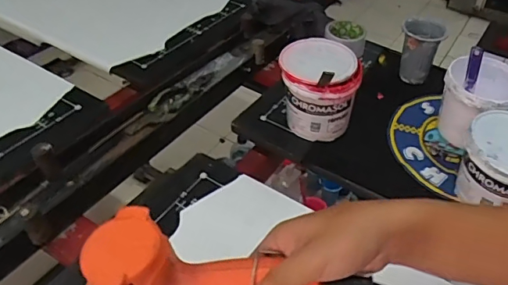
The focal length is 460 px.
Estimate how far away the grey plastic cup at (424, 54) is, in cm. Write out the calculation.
Edge pixels: (421, 18), (421, 84)
True size ≈ 13.1 cm
Size in pixels = 84 - 18 = 66 px
Distance from the camera = focal length × true size / size in pixels = 460 × 13.1 / 66 = 91.3 cm
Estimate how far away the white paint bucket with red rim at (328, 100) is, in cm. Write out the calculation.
Edge pixels: (320, 37), (320, 141)
True size ≈ 17.8 cm
Size in pixels = 141 - 37 = 104 px
Distance from the camera = focal length × true size / size in pixels = 460 × 17.8 / 104 = 78.7 cm
